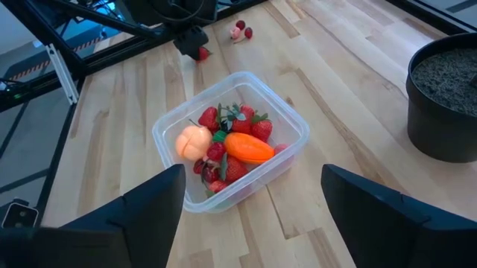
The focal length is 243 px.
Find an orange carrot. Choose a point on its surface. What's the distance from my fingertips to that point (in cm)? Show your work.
Where the fingertips would meet: pixel (261, 175), depth ~ 10.9 cm
Orange carrot: pixel (250, 147), depth ~ 31.8 cm
Ahead = object depth - fingertip depth = 31.8 - 10.9 = 20.9 cm
Right of the fingertips ~ 0.5 cm
Down from the fingertips ~ 0.0 cm
Straight-line distance = sqrt(ahead**2 + right**2 + down**2) = sqrt(20.9**2 + 0.5**2 + 0.0**2) = 20.9 cm
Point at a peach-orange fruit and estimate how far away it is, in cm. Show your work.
Pixel: (192, 140)
Edge pixels: (175, 139), (210, 147)
Size in pixels = sqrt((210 - 175)**2 + (147 - 139)**2) = 36 px
True size ~ 5.2 cm
Distance = focal length * true size / size in pixels = 243 * 5.2 / 36 = 35.1 cm
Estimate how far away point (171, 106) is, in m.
0.474
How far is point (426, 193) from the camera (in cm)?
25.9
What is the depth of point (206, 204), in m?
0.249
